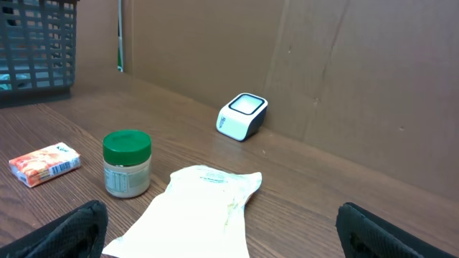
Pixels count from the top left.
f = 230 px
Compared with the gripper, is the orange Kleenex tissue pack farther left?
yes
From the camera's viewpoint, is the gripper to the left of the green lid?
no
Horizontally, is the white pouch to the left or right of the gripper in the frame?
left
